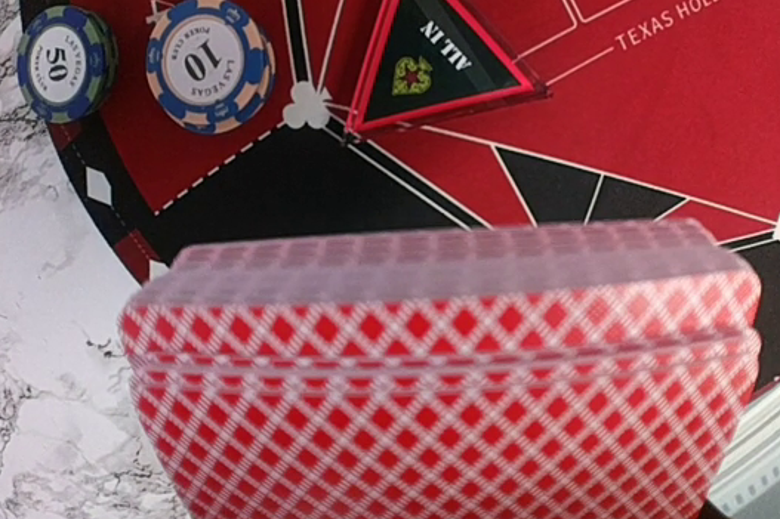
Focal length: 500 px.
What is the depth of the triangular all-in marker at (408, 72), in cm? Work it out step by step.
Physical size ~ 5.3 cm
Edge pixels: (348, 126), (473, 15)
Size in pixels = sqrt((473 - 348)**2 + (126 - 15)**2) = 167 px
Distance = focal length * physical size / size in pixels = 500 * 5.3 / 167 = 15.9 cm
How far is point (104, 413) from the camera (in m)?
0.188
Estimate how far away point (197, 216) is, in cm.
16.3
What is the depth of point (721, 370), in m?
0.041
